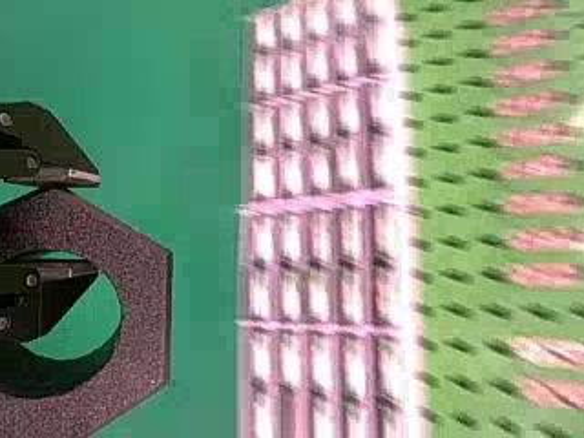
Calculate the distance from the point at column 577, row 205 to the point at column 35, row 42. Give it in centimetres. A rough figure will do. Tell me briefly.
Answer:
Around 65 centimetres.
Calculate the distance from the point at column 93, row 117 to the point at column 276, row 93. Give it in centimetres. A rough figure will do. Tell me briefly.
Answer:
Around 31 centimetres.
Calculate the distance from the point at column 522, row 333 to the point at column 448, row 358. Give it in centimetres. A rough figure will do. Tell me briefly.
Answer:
Around 10 centimetres.
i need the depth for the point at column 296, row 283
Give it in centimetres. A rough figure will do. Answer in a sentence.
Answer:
The depth is 53 centimetres.
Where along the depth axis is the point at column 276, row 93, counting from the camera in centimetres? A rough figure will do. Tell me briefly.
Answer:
About 60 centimetres from the camera.
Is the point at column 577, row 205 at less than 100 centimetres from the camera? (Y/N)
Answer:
Y.
